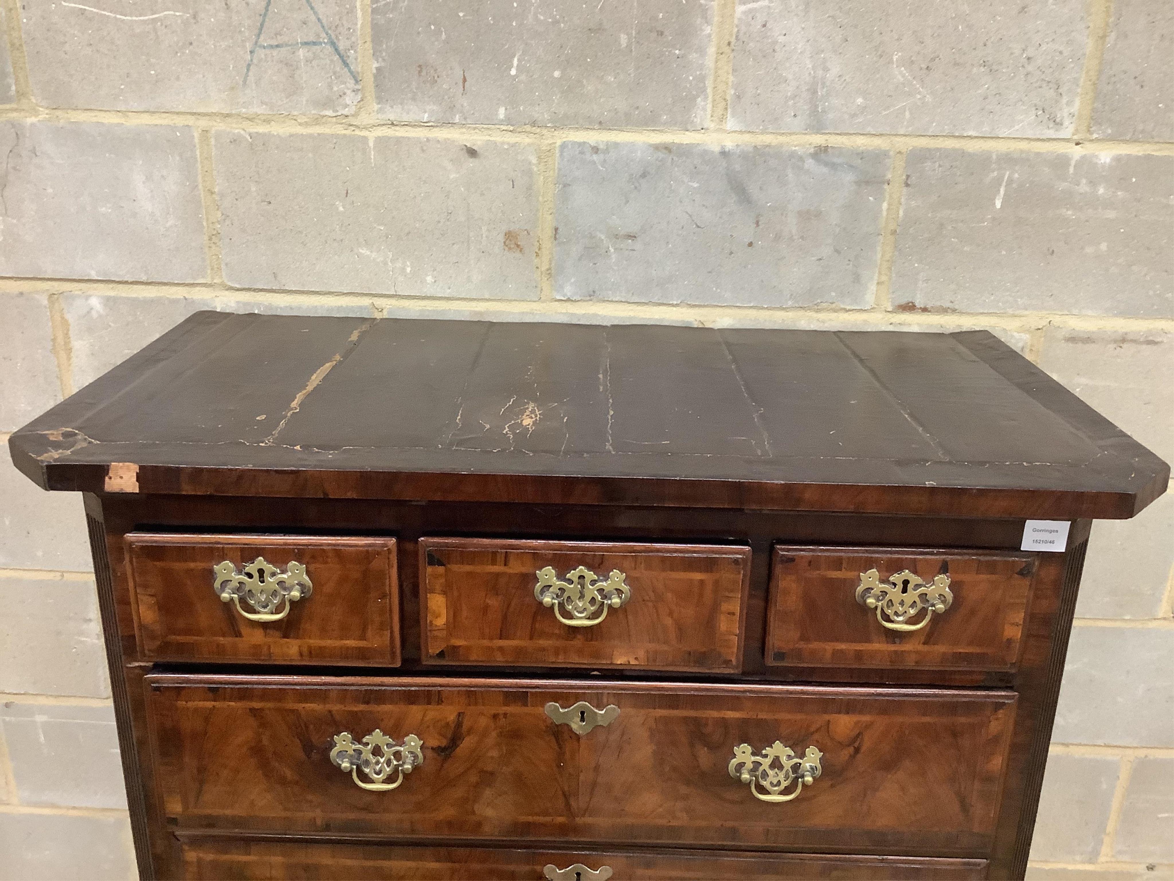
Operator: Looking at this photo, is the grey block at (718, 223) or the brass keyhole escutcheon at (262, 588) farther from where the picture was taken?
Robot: The grey block is farther.
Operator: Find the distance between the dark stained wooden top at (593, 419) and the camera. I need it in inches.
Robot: It's roughly 51.3 inches from the lens.
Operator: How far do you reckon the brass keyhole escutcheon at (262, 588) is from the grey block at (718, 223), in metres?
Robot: Around 0.787 metres.
